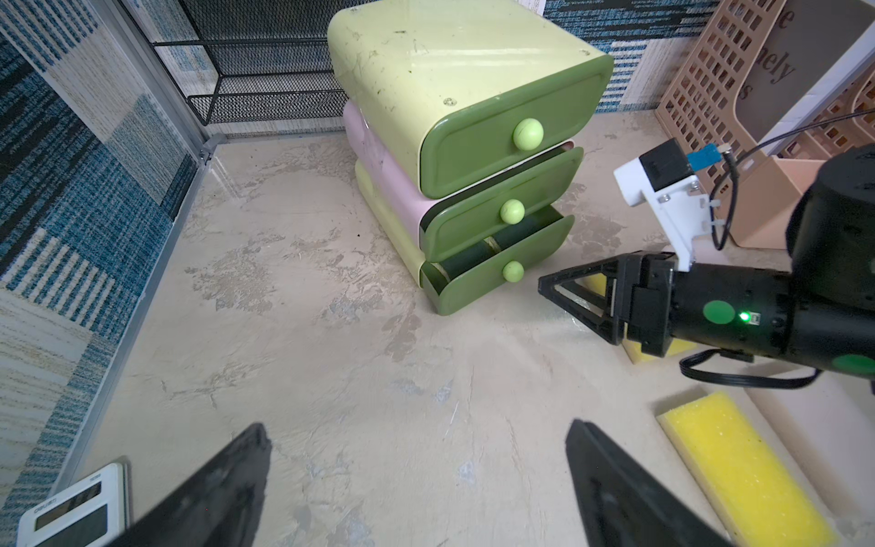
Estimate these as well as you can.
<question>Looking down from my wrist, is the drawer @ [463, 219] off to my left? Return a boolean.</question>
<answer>false</answer>
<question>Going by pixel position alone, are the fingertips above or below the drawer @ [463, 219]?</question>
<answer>below</answer>
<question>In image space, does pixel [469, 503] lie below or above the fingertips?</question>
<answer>below</answer>
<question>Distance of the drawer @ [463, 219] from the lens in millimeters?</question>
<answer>290 mm</answer>
